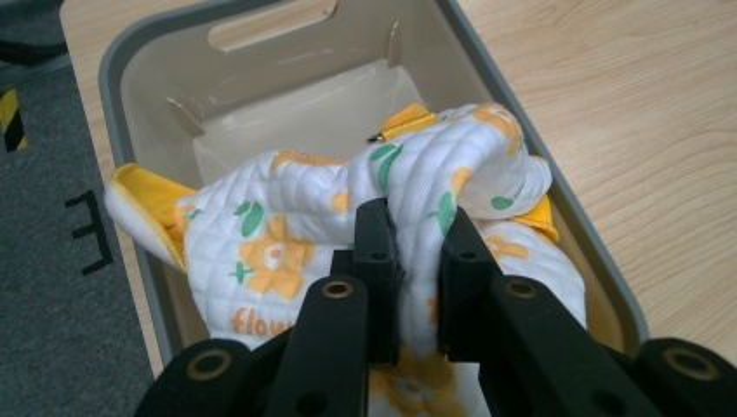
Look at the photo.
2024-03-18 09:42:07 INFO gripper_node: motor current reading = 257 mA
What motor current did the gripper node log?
257 mA
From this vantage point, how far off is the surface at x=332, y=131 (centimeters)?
28.3 centimetres
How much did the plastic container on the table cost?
The photo can't tell me that.
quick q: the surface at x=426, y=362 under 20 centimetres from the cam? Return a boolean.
true
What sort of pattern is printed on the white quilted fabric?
It has orange-yellow flowers with green leaves printed on it.
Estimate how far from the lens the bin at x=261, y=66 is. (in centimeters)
26.1 centimetres
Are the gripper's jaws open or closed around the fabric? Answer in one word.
Closed
